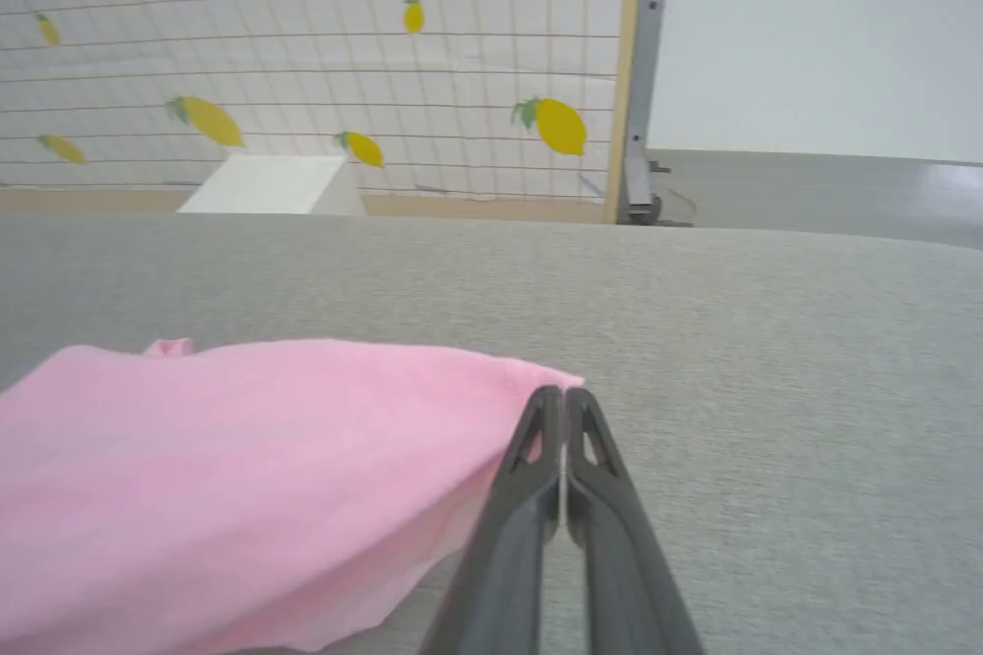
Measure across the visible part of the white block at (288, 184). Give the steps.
Real size ≈ 24.8 cm
Edges: (204, 183), (356, 185)
Apparent size = √((356 - 204)² + (185 - 183)²) = 152 px
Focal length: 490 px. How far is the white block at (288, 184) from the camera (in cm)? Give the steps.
Depth = focal length · real size / apparent size = 490 · 24.8 / 152 = 79.9 cm
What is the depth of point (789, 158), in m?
0.96
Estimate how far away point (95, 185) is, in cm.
94.3
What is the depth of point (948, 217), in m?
0.99
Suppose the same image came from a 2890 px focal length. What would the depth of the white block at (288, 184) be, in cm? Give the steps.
Depth = focal length · real size / apparent size = 2890 · 24.8 / 152 = 471.5 cm
